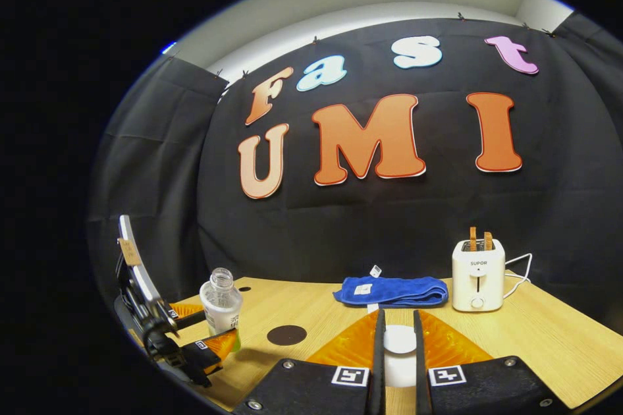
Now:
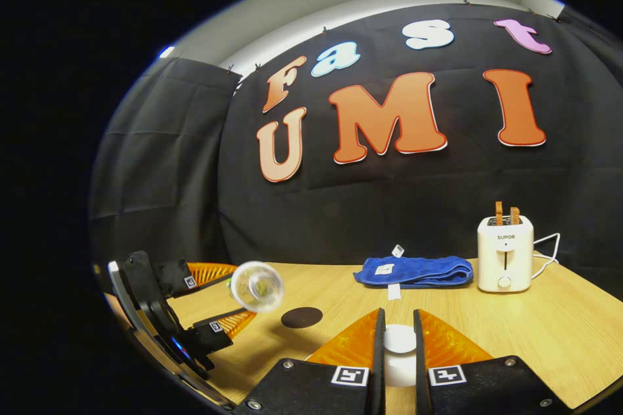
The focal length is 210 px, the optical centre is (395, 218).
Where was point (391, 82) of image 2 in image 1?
[375, 103]
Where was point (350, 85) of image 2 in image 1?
[334, 104]
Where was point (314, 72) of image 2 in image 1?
[299, 86]
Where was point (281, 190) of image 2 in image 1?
[261, 207]
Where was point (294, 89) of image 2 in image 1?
[278, 103]
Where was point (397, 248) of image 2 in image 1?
[375, 269]
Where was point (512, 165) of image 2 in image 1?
[488, 190]
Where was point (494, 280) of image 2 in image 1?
[468, 301]
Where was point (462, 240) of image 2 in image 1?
[437, 261]
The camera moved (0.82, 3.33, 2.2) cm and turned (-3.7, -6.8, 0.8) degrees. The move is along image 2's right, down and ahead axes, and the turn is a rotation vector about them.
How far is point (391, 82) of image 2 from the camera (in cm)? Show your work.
In image 1: (375, 103)
Lens distortion: too large to triangulate
Depth by eye ≈ 54.2 cm
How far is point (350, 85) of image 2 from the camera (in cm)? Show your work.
In image 1: (334, 104)
Lens distortion: too large to triangulate
Depth by eye ≈ 58.6 cm
